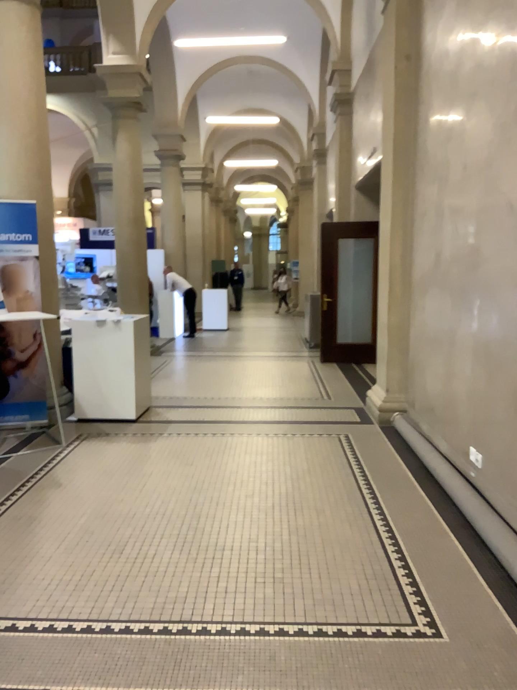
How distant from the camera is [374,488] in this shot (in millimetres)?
3840

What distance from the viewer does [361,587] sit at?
8.72 feet

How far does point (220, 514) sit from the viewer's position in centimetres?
341

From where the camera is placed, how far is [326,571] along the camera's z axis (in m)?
2.80

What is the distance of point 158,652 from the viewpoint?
2.21m

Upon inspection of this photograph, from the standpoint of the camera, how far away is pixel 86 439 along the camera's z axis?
195 inches

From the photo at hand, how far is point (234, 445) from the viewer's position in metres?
4.76

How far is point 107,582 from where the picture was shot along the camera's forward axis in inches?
106

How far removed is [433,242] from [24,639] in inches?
151

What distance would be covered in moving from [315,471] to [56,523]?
1.77 m

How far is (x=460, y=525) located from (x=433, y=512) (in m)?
0.21

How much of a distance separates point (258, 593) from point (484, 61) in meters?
3.26

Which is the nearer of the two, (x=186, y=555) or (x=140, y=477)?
(x=186, y=555)

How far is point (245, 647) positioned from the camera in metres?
2.24

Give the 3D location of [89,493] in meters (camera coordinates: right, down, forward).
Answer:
(-1.10, 1.01, 3.75)

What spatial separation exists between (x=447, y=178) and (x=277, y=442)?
2.47 meters

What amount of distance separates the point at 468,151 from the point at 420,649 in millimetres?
2961

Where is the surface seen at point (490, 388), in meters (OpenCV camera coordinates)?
(1.38, 0.30, 3.42)

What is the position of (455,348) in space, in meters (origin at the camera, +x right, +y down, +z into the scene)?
(1.40, 0.07, 4.09)
